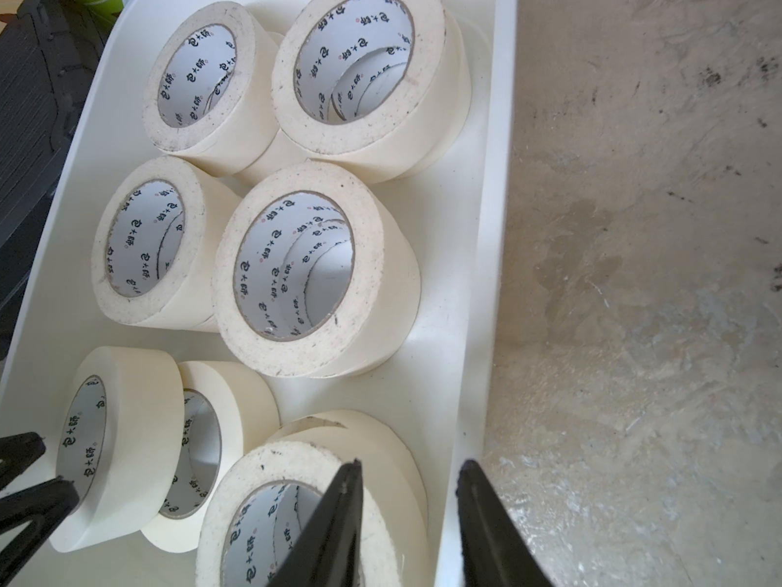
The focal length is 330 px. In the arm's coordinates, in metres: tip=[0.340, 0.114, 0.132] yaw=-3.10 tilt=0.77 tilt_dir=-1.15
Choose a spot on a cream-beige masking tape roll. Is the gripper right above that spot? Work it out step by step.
Cream-beige masking tape roll: pixel (318, 278)
Spot straight below the gripper: (474, 426)
Offset right in the picture ≈ -0.118 m
Offset up in the picture ≈ 0.099 m
Picture right, in the arm's axes = (cos(yaw), sin(yaw)) = (cos(-3.10), sin(-3.10)) = (-0.999, -0.042)
Picture up, in the arm's axes = (-sin(yaw), cos(yaw)) = (0.042, -0.999)
Move = offset right · picture right + offset up · picture up = -0.118 · (-0.999, -0.042) + 0.099 · (0.042, -0.999) = (0.122, -0.094) m
New position = tip + move = (0.340, 0.114) + (0.122, -0.094) = (0.462, 0.020) m
Distance to move = √(0.122² + (-0.094)²) = 0.154 m
Lined up (within 0.02 m)? 0.154 ≥ 0.02, so no
